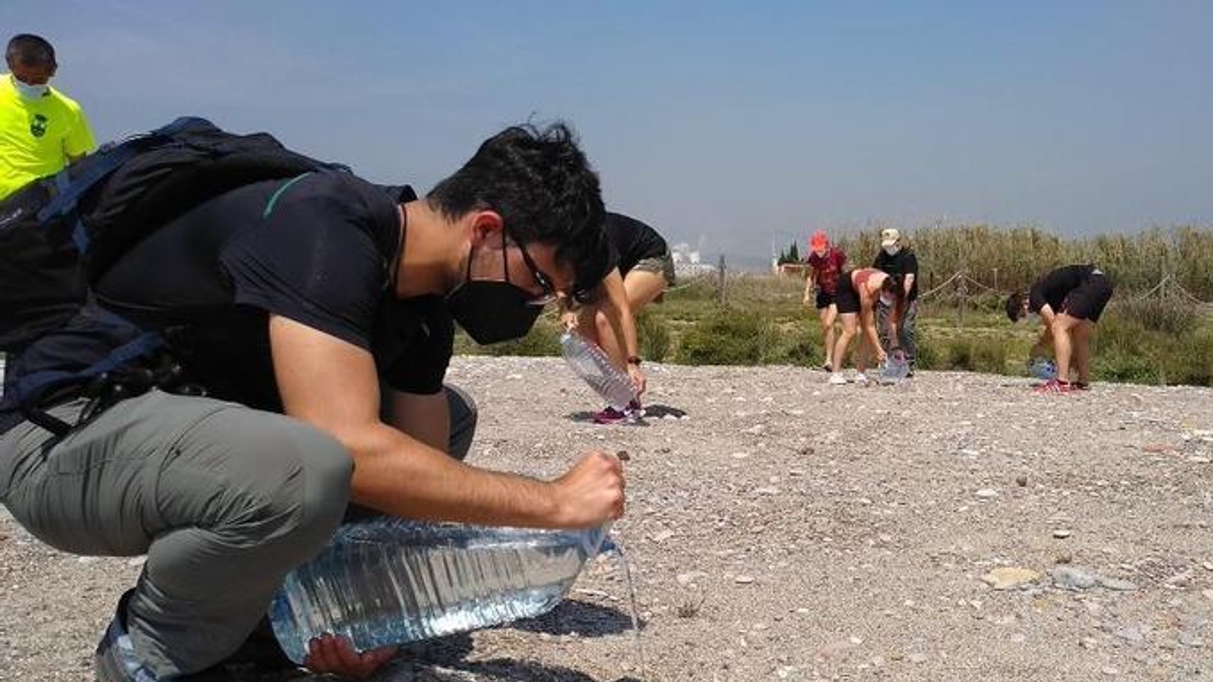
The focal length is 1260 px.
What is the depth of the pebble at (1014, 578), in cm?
448.4
